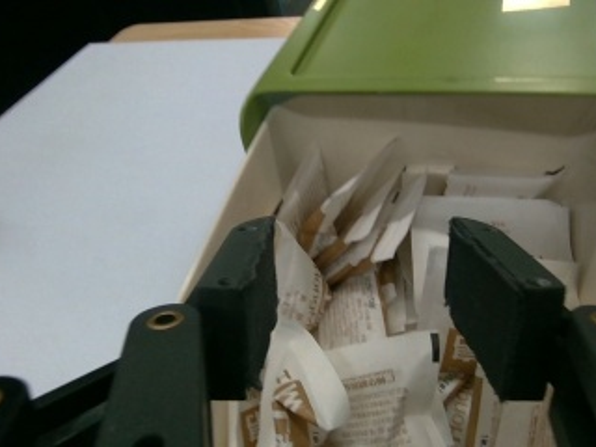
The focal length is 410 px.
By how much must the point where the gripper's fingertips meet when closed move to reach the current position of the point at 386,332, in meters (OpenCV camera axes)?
(0.017, 0.036, 0.044)

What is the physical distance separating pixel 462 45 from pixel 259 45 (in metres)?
0.362

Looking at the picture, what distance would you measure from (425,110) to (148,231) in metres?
0.238

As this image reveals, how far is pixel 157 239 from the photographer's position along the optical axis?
0.314 meters

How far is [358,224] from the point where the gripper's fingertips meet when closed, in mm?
60

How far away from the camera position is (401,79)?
0.466ft

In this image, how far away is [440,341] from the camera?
14.5 cm

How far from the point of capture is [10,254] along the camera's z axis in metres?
0.343

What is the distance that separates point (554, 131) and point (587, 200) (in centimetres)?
3.1

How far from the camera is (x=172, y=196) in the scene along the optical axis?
340mm

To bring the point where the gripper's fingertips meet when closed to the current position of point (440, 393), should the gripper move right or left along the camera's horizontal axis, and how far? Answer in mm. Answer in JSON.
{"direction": "right", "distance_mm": 33}

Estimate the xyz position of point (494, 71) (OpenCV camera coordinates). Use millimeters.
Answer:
(69, -53, 136)

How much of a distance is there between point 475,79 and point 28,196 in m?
0.400

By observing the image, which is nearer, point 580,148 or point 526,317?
point 526,317

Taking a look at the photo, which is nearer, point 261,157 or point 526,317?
point 526,317

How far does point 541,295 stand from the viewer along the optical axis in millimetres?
65

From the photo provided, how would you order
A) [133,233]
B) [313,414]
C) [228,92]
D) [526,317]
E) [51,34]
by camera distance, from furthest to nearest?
[51,34] > [228,92] > [133,233] > [313,414] > [526,317]

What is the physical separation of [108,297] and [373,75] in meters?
0.235

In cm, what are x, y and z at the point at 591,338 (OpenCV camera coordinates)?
(4.5, 1.8, 5.9)

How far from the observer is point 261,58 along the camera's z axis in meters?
0.451

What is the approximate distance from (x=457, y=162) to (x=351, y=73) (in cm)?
6.0

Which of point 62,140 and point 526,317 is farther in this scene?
point 62,140

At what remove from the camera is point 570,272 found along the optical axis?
0.148 meters

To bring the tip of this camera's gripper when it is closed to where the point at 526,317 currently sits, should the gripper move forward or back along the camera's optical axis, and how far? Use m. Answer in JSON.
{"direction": "back", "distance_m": 0.046}

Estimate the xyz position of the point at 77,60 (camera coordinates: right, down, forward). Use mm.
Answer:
(-296, -220, 566)

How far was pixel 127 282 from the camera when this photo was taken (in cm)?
29.4

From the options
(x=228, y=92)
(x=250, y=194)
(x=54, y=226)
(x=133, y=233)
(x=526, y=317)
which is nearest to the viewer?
(x=526, y=317)
